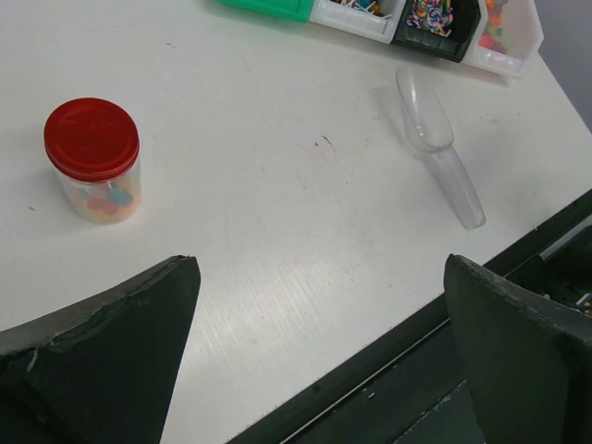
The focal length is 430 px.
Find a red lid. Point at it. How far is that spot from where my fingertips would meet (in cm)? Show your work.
Where the fingertips would meet: at (319, 264), depth ~ 14.9 cm
Red lid: at (89, 128), depth ~ 31.1 cm
Ahead = object depth - fingertip depth = 31.1 - 14.9 = 16.2 cm
Right of the fingertips ~ -17.0 cm
Down from the fingertips ~ -7.9 cm
Distance = sqrt(ahead**2 + right**2 + down**2) = sqrt(16.2**2 + (-17.0)**2 + (-7.9)**2) = 24.8 cm
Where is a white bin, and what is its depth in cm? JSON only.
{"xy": [333, 15], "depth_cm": 54.8}
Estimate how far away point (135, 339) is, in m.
0.100
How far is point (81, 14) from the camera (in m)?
0.468
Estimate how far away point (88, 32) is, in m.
0.464
